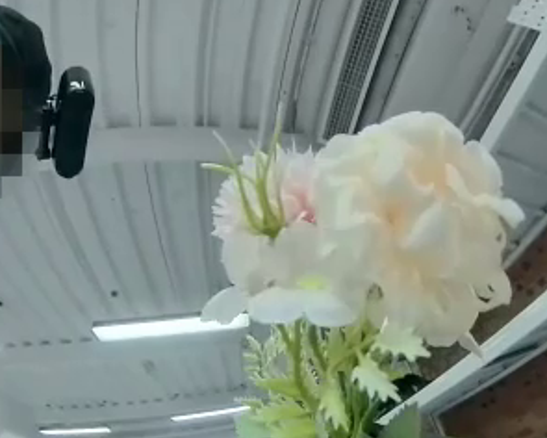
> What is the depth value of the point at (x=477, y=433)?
Approx. 102.5 centimeters
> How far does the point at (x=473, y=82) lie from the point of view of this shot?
Approx. 118.7 centimeters
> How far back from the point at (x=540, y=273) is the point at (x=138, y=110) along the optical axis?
Approx. 67.0 centimeters
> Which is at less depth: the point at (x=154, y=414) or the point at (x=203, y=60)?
The point at (x=203, y=60)
